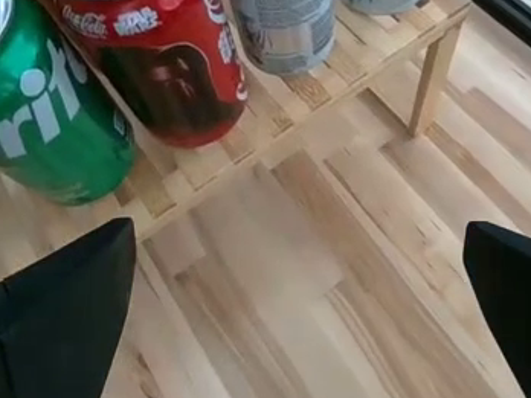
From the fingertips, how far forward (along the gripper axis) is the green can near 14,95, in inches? 3.4 inches
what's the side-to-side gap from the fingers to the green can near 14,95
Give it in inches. left 4.2 inches
